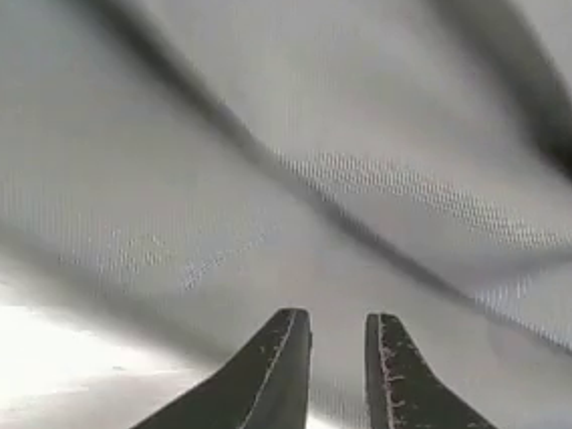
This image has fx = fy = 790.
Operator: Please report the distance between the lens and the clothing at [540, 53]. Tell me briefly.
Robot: About 8.1 inches from the camera.
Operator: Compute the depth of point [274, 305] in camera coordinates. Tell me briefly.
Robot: 8.6 inches from the camera.
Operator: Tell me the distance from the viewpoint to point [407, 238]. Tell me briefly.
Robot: Around 8.7 inches.
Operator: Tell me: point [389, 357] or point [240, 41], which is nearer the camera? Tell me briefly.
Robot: Going with point [389, 357].
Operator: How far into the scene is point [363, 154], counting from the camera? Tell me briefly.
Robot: Roughly 8.3 inches.
